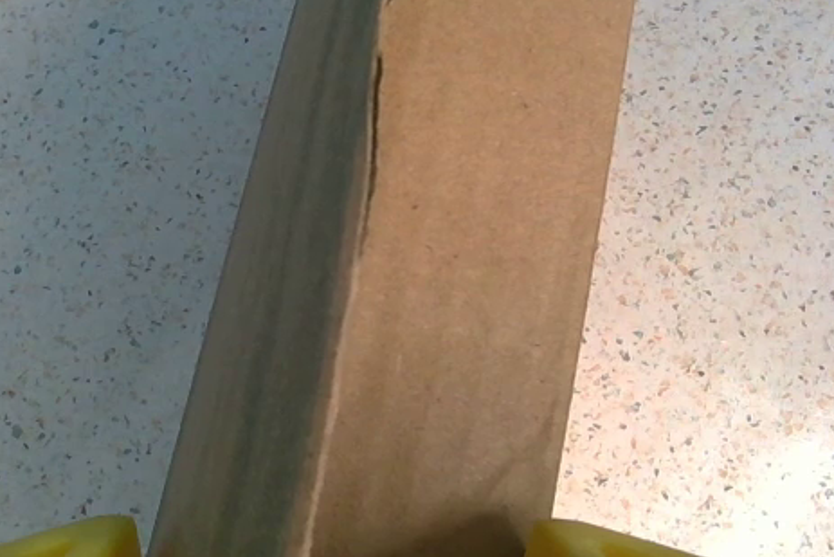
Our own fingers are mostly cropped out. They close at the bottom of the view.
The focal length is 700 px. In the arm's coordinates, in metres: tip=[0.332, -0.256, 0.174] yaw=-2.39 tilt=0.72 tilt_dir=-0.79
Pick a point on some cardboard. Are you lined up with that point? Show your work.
Cardboard: pixel (362, 478)
Where the gripper would land if lowered straight down: (333, 554)
Error right in the picture ≈ 0.004 m
Error up in the picture ≈ 0.010 m
Picture right, in the arm's axes = (cos(yaw), sin(yaw)) = (cos(-2.39), sin(-2.39)) = (-0.731, -0.683)
Picture up, in the arm's axes = (-sin(yaw), cos(yaw)) = (0.683, -0.731)
Move = error right × picture right + error up × picture up = 0.004 × (-0.731, -0.683) + 0.010 × (0.683, -0.731) = (0.004, -0.010) m
Goal = tip + move = (0.332, -0.256) + (0.004, -0.010) = (0.336, -0.266) m
Distance to move = √(0.004² + (-0.010)²) = 0.011 m
Lined up (within 0.02 m)? 0.011 < 0.02, so yes
